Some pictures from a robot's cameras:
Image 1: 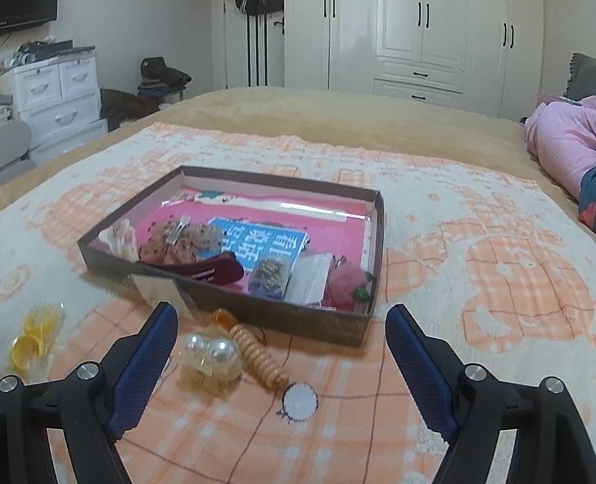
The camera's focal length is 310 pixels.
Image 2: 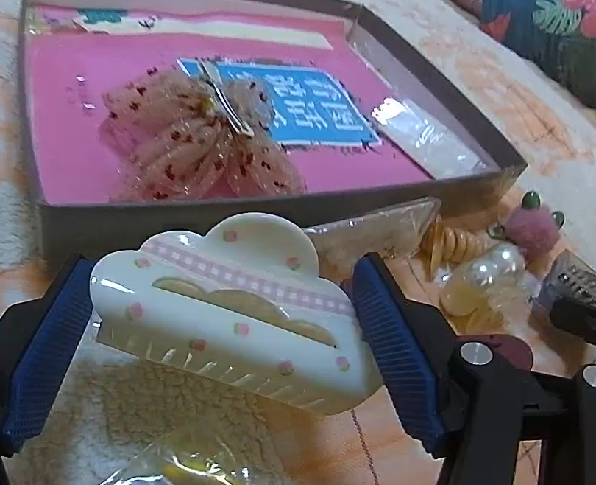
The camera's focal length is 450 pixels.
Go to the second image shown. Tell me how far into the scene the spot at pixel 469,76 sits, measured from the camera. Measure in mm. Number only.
474
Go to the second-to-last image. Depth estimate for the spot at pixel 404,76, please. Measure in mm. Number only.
2261
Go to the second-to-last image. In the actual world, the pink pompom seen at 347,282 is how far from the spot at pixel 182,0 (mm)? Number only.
3204
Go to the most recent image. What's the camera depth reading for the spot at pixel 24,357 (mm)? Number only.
71
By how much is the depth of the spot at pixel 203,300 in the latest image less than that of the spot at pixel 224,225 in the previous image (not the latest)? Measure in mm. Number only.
270
